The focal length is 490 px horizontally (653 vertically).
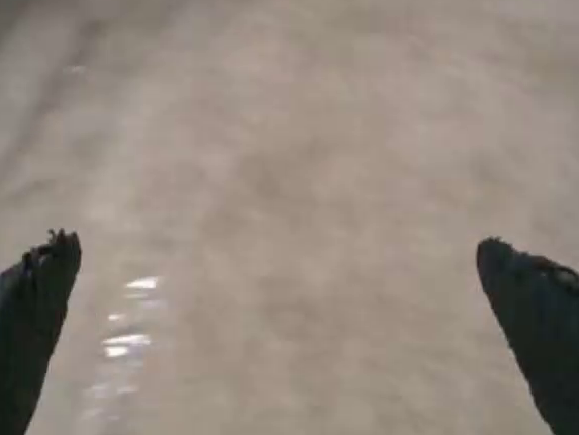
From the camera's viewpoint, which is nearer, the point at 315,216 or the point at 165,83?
the point at 315,216

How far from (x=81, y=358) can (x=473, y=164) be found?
1.687 feet

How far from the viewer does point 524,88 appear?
721 mm

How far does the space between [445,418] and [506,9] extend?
54.0 centimetres

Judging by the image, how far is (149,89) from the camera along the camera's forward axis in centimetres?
77.6

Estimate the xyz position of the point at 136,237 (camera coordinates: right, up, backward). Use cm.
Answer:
(-19.9, -1.9, -62.3)

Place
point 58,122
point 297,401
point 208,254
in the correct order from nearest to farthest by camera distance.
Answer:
1. point 297,401
2. point 208,254
3. point 58,122

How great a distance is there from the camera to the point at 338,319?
0.55 meters

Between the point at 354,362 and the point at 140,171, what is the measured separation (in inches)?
14.18

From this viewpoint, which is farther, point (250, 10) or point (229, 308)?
point (250, 10)

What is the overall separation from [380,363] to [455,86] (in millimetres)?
360

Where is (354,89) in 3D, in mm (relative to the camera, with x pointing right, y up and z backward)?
(92, 140, -743)

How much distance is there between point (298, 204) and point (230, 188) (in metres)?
0.09

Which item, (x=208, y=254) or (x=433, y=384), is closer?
(x=433, y=384)

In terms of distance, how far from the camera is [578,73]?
73.0 cm

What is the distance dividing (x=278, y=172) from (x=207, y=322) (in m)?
0.19

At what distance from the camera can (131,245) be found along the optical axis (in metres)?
0.62

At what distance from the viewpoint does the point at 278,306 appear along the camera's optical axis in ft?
1.84

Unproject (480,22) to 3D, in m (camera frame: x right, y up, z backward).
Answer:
(0.291, 0.224, -0.802)

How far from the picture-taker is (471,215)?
2.009 feet

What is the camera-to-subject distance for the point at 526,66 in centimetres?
74.6

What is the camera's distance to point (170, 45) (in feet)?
2.73

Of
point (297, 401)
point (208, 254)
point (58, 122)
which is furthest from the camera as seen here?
point (58, 122)
